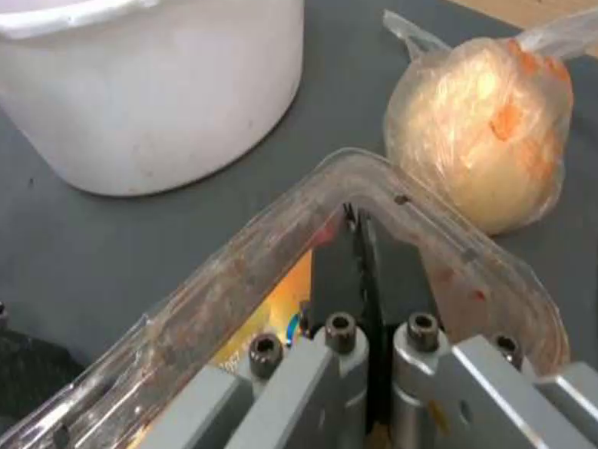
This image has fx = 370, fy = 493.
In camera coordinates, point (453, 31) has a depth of thirty centimetres.
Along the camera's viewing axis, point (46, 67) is seventeen centimetres out.
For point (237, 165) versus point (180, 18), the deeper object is point (237, 165).
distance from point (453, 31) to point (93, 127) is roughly twenty-six centimetres
